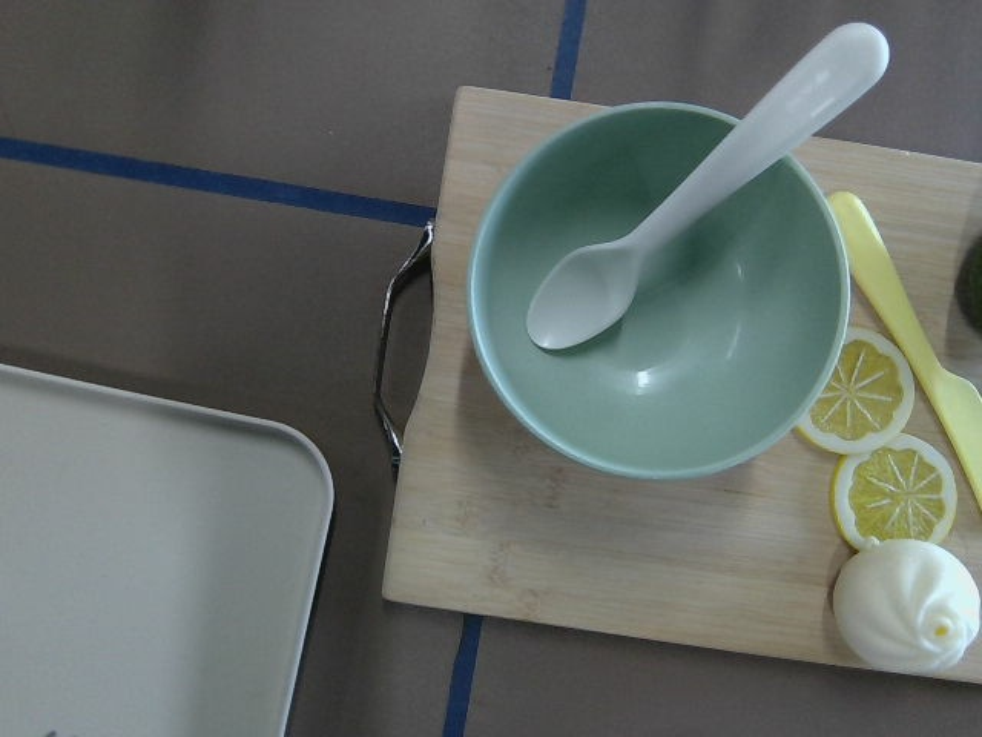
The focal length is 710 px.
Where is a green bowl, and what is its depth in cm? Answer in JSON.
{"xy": [721, 353], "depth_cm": 29.6}
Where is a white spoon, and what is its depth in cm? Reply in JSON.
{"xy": [588, 290], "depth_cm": 29.1}
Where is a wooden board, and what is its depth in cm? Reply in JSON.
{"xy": [724, 561], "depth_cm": 32.7}
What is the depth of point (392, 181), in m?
0.335
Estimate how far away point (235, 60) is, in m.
0.336
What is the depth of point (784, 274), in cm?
27.8
